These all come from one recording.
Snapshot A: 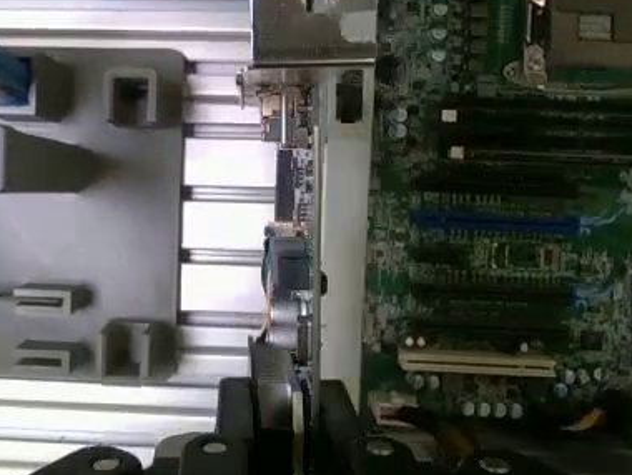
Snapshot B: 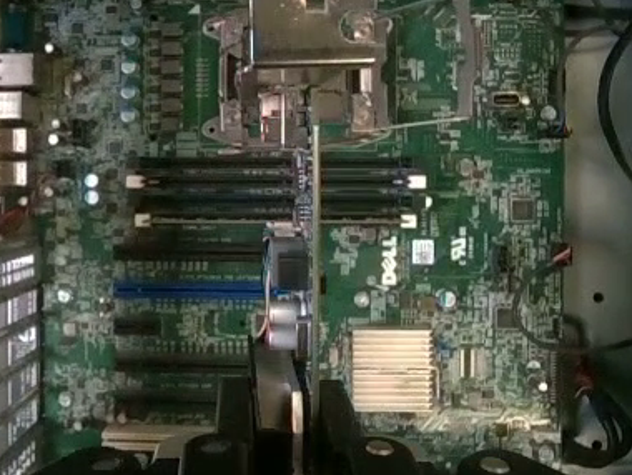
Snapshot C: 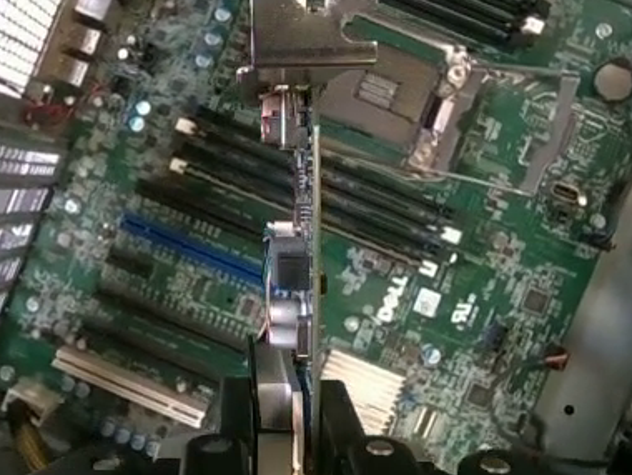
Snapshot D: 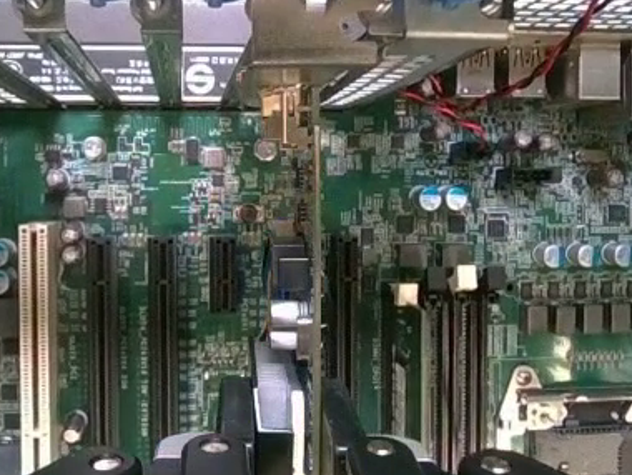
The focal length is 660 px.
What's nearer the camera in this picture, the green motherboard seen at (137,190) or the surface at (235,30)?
surface at (235,30)
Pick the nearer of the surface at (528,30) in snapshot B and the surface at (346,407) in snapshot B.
surface at (346,407) in snapshot B
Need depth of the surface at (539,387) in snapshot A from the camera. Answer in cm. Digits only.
40.0
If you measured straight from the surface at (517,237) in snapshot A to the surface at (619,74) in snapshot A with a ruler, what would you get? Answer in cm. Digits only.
11.0
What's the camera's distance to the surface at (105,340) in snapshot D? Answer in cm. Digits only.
21.2
